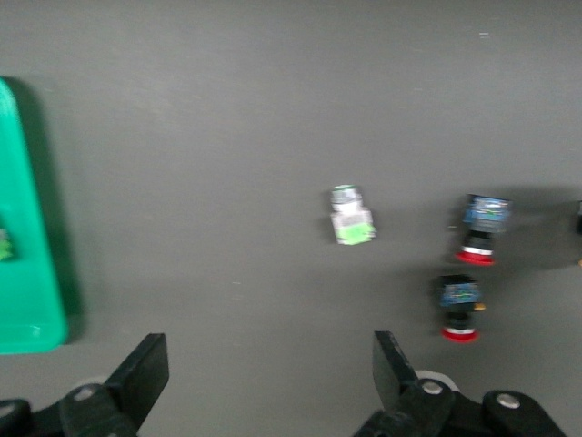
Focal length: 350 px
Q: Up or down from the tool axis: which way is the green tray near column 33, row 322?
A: down
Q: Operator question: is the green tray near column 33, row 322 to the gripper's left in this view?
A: yes
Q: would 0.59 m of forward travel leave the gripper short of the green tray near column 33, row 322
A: no
